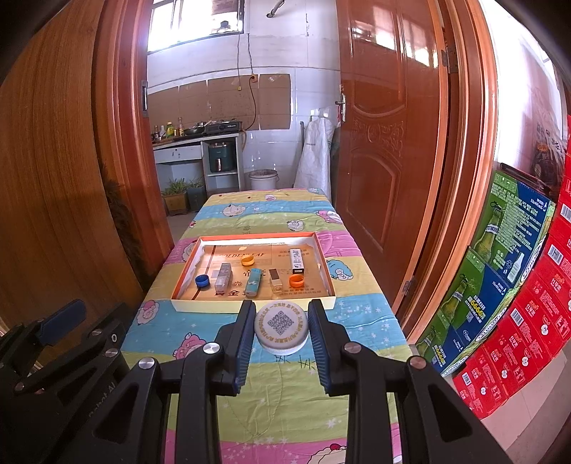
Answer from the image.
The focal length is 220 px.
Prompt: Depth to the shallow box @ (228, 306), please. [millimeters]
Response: Somewhere near 363 millimetres.

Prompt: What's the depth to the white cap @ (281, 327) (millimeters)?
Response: It's 110 millimetres away.

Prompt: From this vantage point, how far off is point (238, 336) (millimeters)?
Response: The camera is 88 millimetres from point (238, 336).

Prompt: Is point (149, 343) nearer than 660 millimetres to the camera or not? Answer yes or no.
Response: yes

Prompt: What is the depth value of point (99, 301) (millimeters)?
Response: Maybe 271 millimetres.

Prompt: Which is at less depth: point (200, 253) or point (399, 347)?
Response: Point (399, 347) is closer.

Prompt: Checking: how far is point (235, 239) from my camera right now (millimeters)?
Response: Close to 550 millimetres.

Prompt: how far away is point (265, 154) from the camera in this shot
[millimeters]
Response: Somewhere near 2247 millimetres.

